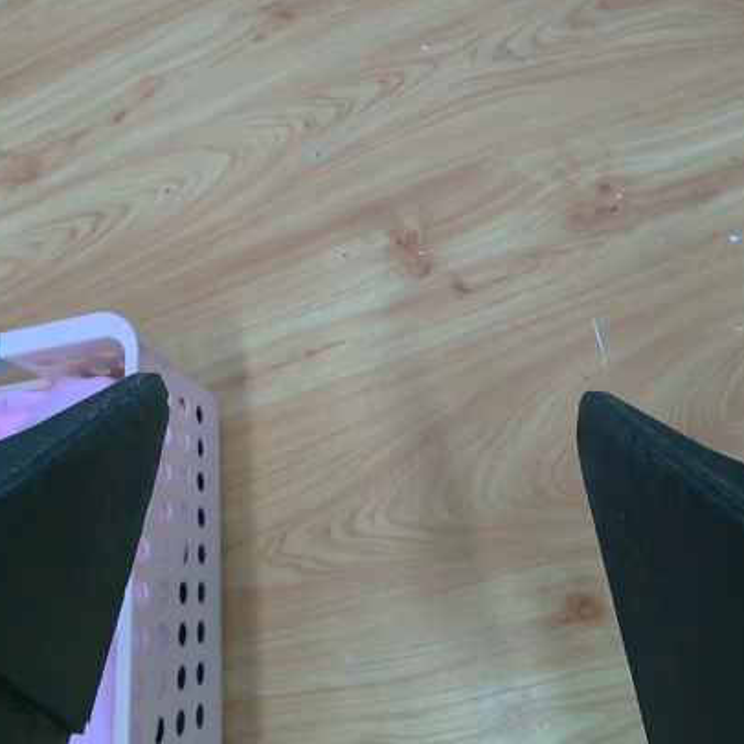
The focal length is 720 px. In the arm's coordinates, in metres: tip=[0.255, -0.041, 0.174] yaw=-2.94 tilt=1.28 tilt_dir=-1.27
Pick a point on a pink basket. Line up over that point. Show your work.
Pink basket: at (162, 680)
Going straight down, the gripper lands at: (493, 502)
Error right in the image ≈ -0.111 m
Error up in the image ≈ -0.067 m
Image right, in the arm's axes = (cos(yaw), sin(yaw)) = (cos(-2.94), sin(-2.94)) = (-0.980, -0.200)
Image up, in the arm's axes = (-sin(yaw), cos(yaw)) = (0.200, -0.980)
Move = error right × image right + error up × image up = -0.111 × (-0.980, -0.200) + (-0.067) × (0.200, -0.980) = (0.095, 0.088) m
Target = tip + move = (0.255, -0.041) + (0.095, 0.088) = (0.350, 0.047) m
Length of the move = √(0.095² + 0.088²) = 0.129 m
Lined up to begin with (within 0.02 m)? 0.129 ≥ 0.02, so no
